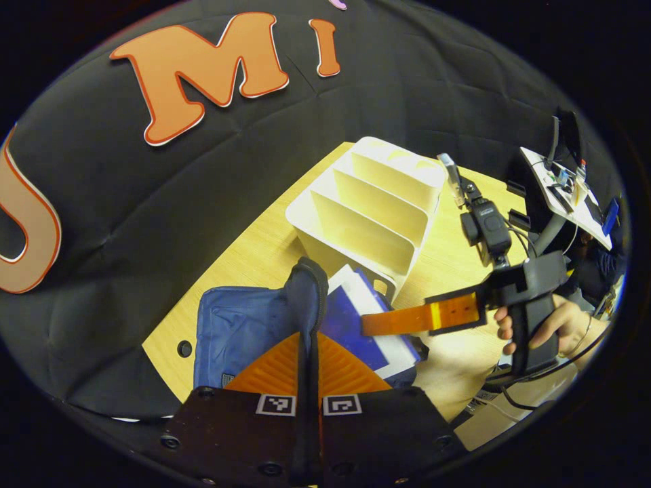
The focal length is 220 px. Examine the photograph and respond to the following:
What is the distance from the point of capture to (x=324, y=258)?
43.9 cm

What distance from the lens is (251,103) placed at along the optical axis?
36.5 cm

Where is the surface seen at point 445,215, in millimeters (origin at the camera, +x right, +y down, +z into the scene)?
(335, -89, 536)

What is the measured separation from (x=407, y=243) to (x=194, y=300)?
552mm

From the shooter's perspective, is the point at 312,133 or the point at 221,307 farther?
the point at 312,133

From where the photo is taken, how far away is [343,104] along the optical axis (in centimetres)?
67.9

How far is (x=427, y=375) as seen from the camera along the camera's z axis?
313 mm

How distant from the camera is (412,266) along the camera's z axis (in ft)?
1.539

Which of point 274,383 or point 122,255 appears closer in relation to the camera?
point 274,383

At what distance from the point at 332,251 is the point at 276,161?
0.379 m

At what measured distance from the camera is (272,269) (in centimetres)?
53.8

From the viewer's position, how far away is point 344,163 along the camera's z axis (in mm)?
490

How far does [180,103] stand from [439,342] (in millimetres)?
691

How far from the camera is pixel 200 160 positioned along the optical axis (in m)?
0.351

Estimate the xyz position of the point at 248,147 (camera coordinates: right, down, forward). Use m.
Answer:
(-0.176, -0.264, 0.446)

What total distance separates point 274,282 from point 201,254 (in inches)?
8.60

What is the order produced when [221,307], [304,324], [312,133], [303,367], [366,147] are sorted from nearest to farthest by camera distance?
[303,367], [304,324], [221,307], [366,147], [312,133]

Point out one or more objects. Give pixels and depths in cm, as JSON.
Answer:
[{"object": "bookshelf", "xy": [373, 207], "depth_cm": 47.2}, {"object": "schoolbag", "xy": [237, 326], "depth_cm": 36.1}]
